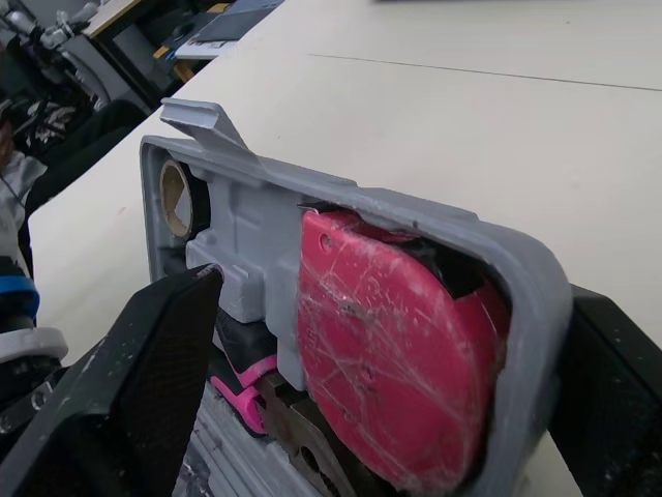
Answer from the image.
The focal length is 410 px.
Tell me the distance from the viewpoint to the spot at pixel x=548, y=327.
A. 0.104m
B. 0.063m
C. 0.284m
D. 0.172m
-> B
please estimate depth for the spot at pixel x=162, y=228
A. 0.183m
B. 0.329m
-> A
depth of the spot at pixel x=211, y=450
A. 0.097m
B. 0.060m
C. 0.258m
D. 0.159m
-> D
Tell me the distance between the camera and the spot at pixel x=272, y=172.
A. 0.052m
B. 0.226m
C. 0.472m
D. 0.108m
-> D
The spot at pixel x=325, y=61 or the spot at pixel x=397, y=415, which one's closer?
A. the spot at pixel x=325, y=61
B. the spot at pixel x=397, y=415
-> B
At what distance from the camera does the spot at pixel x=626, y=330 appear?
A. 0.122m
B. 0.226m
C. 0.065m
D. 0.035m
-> C
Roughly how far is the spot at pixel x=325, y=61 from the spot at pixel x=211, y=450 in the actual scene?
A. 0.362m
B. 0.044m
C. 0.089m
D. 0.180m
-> A
